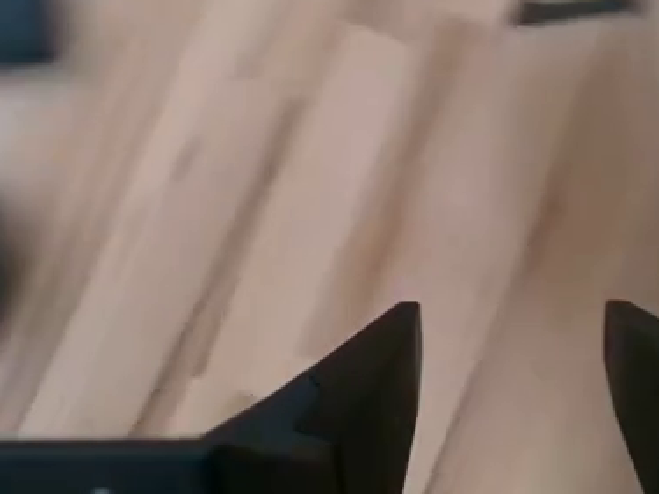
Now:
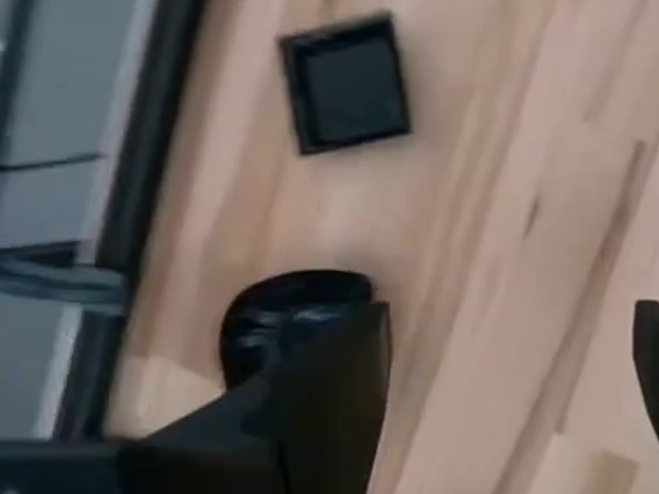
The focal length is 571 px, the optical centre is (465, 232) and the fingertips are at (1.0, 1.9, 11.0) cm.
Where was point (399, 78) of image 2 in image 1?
[39, 3]
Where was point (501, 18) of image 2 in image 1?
out of view
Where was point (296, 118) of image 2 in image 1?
out of view
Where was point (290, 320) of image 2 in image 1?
out of view
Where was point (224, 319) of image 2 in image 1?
out of view
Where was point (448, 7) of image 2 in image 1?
out of view
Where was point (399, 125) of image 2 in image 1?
[37, 50]
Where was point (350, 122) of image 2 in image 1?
out of view
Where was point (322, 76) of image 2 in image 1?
out of view
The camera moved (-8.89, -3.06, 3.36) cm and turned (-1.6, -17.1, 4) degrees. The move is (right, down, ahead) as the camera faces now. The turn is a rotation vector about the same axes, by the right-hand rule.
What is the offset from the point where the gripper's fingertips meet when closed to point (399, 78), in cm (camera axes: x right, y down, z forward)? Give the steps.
Same point in image 1: (39, 3)
Lens distortion: small
Corrected for the turn = (39, 3) rotated by (1.6, 17.1, -4) degrees = (246, 42)
Parallax in x = 246 - 399 = -153 px
Pixels from centre = 246 - 465 = -219 px
Depth = (focal length * move right - pixels from centre * move ahead) / parallax = (571 * (-8.89) - (-219) * 3.36) / (-153) = (-5076.19 - (-735.84)) / (-153) = -4340.35 / (-153) = 28.4 cm
Right of the camera = (x - centre x) * depth / focal length = (399 - 465) * 28.4 / 571 = -3.3 cm
Down from the camera = (y - centre y) * depth / focal length = (78 - 232) * 28.4 / 571 = -7.7 cm
From the fingertips = (right, down, depth) - fingertips = (-3.3, -7.7, 28.4) - (1.0, 1.9, 11.0) = (-4.3, -9.6, 17.4) cm
Would the fingertips close on that exact spot? no
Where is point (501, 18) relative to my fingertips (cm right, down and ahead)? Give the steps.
Same point in image 1: out of view, so can't triangulate
Estimated depth: about 28.5 cm
Right of the camera = (x - centre x) * depth / focal length = (501 - 465) * 28.5 / 571 = 1.8 cm
Down from the camera = (y - centre y) * depth / focal length = (18 - 232) * 28.5 / 571 = -10.7 cm
From the fingertips = (right, down, depth) - fingertips = (1.8, -10.7, 28.5) - (1.0, 1.9, 11.0) = (0.8, -12.6, 17.5) cm
Would the fingertips close on that exact spot? no
